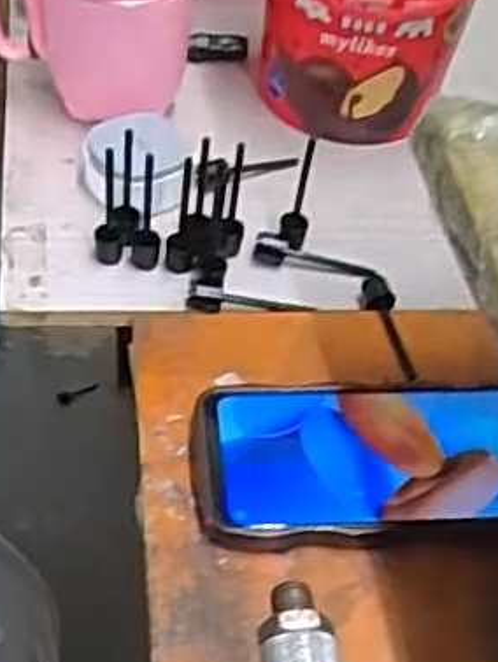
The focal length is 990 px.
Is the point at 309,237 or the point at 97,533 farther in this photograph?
the point at 97,533

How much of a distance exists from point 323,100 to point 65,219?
169 millimetres

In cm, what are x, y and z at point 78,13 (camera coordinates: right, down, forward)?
(-8.9, -16.2, 53.1)

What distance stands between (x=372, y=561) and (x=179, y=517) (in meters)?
0.081

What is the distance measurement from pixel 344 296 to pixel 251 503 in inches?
5.99

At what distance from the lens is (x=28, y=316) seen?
18.90 inches

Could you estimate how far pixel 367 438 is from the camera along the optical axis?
0.428 metres

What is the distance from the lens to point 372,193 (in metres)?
0.572

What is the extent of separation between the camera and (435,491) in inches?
16.12

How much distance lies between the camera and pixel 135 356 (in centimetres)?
46.6

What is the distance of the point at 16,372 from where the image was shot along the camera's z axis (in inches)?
54.67

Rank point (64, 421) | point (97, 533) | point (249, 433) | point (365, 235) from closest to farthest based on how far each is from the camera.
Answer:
point (249, 433) < point (365, 235) < point (97, 533) < point (64, 421)

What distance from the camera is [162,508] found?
0.404 meters

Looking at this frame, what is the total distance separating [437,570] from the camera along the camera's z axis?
0.394m

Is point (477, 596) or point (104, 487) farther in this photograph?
point (104, 487)

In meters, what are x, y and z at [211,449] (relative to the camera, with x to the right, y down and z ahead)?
(-0.016, 0.051, 0.415)

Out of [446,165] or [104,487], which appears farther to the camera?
[104,487]

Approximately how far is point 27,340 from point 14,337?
21 mm

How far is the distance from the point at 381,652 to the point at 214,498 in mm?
91

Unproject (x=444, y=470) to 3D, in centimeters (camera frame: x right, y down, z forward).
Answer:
(8.3, 6.0, 41.9)

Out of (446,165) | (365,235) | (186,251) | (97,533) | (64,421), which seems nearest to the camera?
(446,165)

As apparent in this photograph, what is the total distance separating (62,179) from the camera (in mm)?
552

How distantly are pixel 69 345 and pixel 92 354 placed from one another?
1.64 inches
